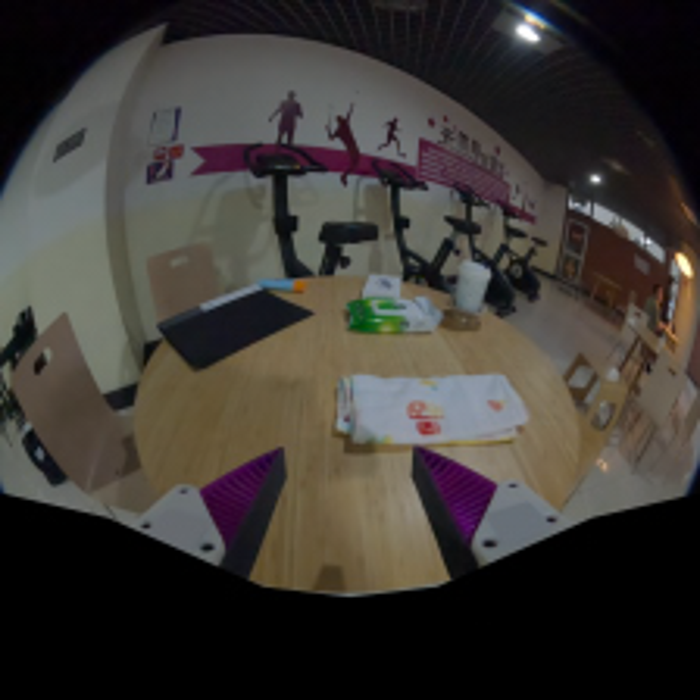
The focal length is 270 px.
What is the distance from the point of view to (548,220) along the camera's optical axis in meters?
5.07

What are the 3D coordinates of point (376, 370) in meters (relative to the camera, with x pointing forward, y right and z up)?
(0.480, 0.046, -0.037)

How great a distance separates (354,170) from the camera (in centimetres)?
205.9

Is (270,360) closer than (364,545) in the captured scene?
No

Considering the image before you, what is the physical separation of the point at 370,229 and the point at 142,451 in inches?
47.41

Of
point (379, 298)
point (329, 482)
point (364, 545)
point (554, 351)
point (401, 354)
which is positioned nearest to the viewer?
point (364, 545)

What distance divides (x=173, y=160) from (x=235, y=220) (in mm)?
728

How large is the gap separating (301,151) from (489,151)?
3313 mm

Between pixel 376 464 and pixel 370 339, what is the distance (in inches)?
12.10

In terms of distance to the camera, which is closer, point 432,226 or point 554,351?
point 554,351

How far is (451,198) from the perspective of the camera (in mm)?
2941

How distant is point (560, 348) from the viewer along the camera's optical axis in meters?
2.43

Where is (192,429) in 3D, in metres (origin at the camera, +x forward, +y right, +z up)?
(0.323, -0.220, -0.112)

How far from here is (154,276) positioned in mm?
1006

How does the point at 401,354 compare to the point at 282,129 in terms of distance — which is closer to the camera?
the point at 401,354

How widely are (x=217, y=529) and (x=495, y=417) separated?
1.319 feet

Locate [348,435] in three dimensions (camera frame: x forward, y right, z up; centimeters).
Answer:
(34.9, -0.3, -11.5)

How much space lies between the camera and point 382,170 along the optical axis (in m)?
1.98

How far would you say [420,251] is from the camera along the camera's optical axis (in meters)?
3.05

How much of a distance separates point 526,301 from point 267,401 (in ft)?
14.57

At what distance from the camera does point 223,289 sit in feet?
6.47

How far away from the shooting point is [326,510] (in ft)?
0.83

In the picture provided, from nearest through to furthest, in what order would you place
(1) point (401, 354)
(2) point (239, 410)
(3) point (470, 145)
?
(2) point (239, 410), (1) point (401, 354), (3) point (470, 145)
